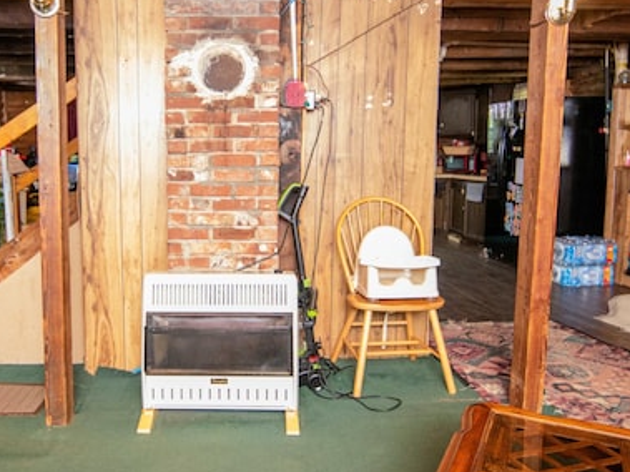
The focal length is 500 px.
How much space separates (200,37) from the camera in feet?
7.78

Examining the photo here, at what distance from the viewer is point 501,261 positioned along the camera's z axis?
6.16 meters

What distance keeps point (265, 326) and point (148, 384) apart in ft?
1.94

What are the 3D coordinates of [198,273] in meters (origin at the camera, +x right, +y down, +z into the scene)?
(-0.57, 0.18, 2.40)

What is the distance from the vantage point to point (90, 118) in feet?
8.52

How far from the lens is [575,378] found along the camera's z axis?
10.1 feet

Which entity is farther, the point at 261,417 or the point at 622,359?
the point at 622,359

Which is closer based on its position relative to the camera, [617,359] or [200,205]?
[200,205]

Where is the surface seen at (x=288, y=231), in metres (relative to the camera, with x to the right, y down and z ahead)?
(-0.17, -0.03, 2.92)

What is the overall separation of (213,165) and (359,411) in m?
1.39

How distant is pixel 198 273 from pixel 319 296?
915 mm

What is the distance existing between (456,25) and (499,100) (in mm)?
3395

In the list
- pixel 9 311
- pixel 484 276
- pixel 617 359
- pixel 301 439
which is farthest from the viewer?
pixel 484 276

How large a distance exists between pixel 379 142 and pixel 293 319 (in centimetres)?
126

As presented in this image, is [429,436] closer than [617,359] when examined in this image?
Yes

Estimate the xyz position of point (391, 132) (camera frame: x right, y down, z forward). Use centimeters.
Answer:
(43, -62, 301)

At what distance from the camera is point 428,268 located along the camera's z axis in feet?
8.86

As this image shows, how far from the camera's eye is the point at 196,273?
2.40 m

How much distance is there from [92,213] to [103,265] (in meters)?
0.30

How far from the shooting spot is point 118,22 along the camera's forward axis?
2.53 meters

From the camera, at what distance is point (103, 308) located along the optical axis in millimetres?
2783

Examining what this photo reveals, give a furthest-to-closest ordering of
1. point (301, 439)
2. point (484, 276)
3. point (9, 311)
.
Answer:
point (484, 276) > point (9, 311) > point (301, 439)

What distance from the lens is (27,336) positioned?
2830 mm
